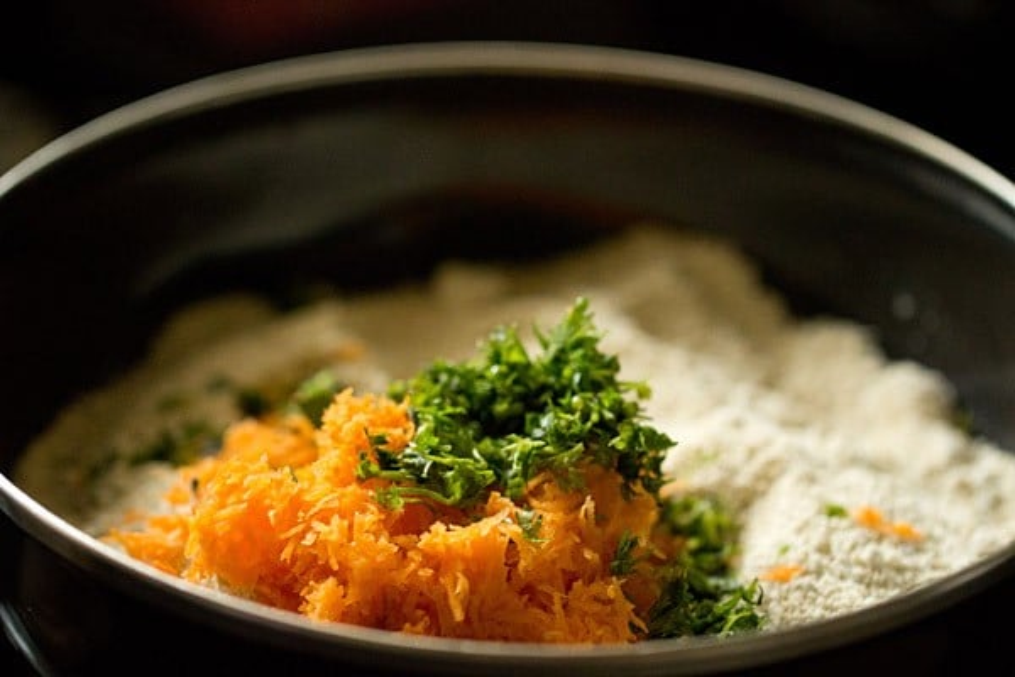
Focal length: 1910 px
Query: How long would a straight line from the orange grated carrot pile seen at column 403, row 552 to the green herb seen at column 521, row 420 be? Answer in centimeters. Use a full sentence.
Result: The orange grated carrot pile seen at column 403, row 552 and the green herb seen at column 521, row 420 are 5.0 cm apart.
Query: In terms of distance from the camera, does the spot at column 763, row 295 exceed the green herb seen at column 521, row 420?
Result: Yes
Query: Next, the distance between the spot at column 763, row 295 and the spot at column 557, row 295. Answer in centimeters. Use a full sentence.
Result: The direct distance between the spot at column 763, row 295 and the spot at column 557, row 295 works out to 5.4 cm.
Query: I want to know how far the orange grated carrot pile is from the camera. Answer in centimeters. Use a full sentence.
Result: Judging by eye, the orange grated carrot pile is 35.5 cm from the camera.
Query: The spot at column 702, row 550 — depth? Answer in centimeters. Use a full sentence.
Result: Seen from the camera, the spot at column 702, row 550 lies at a depth of 40.3 cm.
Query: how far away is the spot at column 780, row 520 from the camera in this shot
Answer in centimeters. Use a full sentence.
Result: The distance between the lens and the spot at column 780, row 520 is 40.5 cm.
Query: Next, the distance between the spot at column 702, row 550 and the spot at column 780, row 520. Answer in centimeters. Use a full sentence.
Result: The spot at column 780, row 520 lies at a distance from the spot at column 702, row 550 of about 1.8 cm.
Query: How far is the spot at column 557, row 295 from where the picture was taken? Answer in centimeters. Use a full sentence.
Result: Along the camera's viewing axis, the spot at column 557, row 295 is 49.8 cm out.
